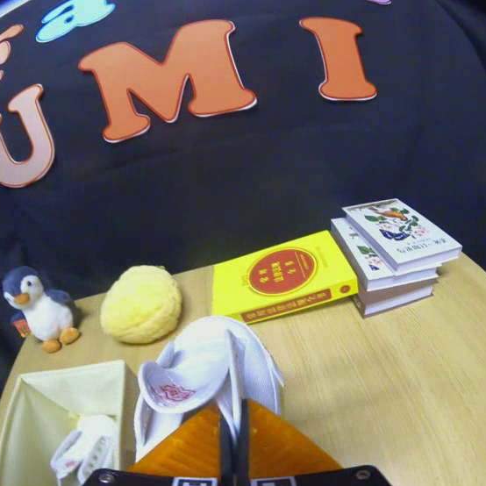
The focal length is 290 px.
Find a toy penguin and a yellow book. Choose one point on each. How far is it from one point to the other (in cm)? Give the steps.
Toy penguin: pixel (43, 304), depth ≈ 52.9 cm
Yellow book: pixel (281, 280), depth ≈ 50.5 cm
Difference across the image ≈ 50.4 cm
Depth difference = 52.9 - 50.5 = 2.4 cm
Distance = √(difference across the image² + depth difference²) = √(50.4² + 2.4²) = 50.5 cm
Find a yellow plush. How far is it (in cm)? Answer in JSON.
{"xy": [140, 309], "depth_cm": 47.2}
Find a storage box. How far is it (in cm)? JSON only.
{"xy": [51, 396], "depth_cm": 32.1}
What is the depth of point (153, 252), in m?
0.75
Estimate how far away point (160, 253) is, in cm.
75.5
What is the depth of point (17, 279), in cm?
47.6
